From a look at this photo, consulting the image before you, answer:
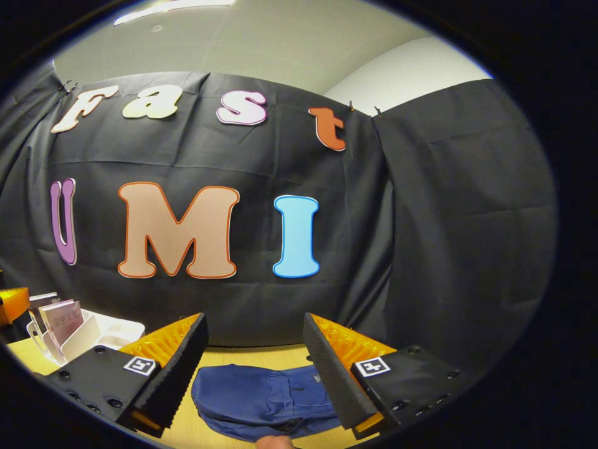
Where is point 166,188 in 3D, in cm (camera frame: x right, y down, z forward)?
(-39.3, -13.1, 49.1)

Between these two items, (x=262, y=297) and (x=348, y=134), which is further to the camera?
(x=348, y=134)

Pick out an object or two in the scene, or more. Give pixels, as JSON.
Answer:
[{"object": "bookshelf", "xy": [103, 330]}, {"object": "schoolbag", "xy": [261, 399]}]

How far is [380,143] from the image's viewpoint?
38.58 inches

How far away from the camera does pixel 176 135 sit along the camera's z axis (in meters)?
0.514

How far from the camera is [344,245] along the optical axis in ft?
2.542

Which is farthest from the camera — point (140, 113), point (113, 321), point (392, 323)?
point (392, 323)

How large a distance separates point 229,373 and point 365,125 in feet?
4.398

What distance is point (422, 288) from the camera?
651 millimetres

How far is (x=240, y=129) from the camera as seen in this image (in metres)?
0.642

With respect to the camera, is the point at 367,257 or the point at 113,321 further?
the point at 367,257

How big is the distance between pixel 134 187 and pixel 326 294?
0.782 m

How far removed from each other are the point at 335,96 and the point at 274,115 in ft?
5.126

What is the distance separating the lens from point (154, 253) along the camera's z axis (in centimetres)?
45.6

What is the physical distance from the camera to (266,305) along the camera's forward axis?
0.605 metres

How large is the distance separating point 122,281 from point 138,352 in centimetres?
58.3

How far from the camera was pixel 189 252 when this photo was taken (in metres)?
0.512

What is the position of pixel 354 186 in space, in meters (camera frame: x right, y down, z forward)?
(0.255, -0.191, 0.865)
